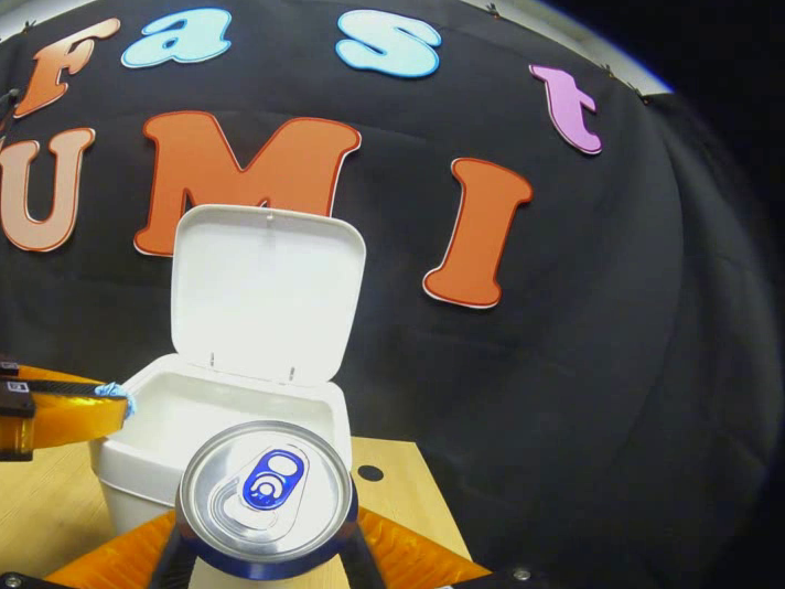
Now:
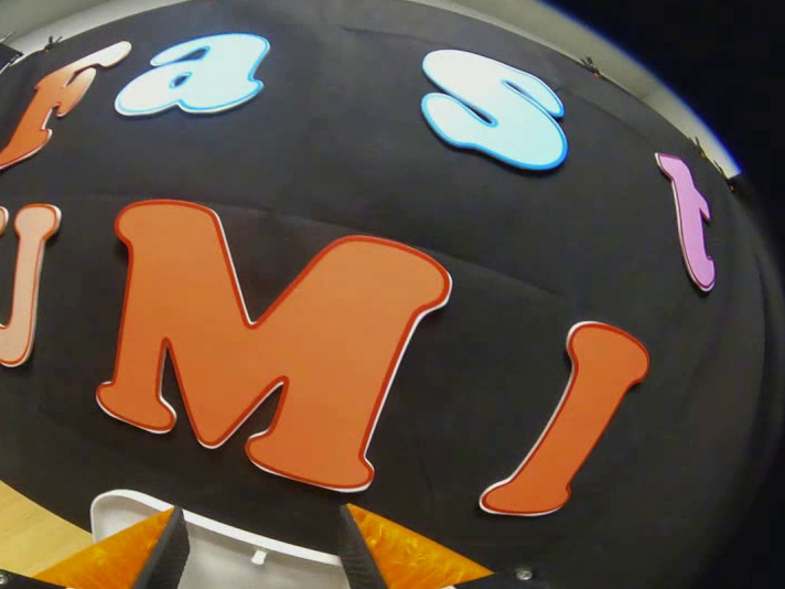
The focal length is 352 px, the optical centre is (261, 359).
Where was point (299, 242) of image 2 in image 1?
[265, 124]
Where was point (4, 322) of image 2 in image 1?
[44, 217]
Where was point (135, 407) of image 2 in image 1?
[162, 242]
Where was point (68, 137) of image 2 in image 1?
[83, 86]
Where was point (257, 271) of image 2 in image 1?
[242, 142]
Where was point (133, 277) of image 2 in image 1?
[160, 157]
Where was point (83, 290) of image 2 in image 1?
[119, 174]
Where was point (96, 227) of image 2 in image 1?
[125, 134]
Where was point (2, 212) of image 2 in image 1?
[33, 143]
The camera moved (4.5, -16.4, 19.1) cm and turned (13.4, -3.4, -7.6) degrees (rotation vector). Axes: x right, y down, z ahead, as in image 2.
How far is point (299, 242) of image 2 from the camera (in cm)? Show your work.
Same point in image 1: (265, 124)
Lens distortion: too large to triangulate
Depth by eye: about 29.8 cm
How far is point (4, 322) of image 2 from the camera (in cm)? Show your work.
Same point in image 1: (44, 217)
Lens distortion: too large to triangulate
Depth by eye: about 43.7 cm
